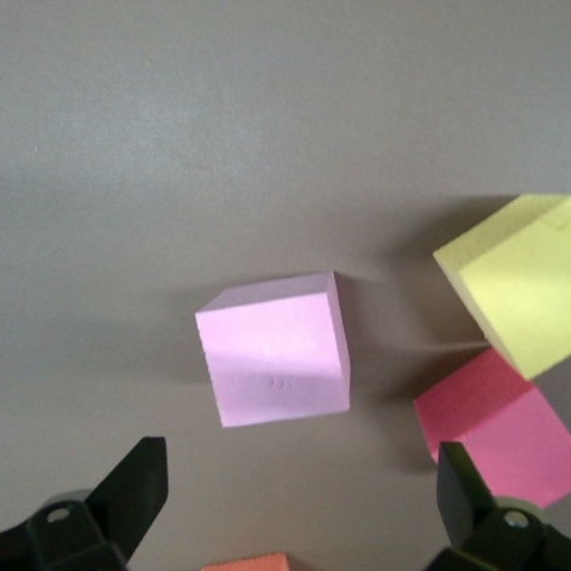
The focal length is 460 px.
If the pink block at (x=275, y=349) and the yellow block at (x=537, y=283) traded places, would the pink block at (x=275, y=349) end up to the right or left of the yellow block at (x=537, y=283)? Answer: Right
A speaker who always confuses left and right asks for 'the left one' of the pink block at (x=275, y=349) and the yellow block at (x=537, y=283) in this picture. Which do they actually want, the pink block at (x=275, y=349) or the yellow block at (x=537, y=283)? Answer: The yellow block
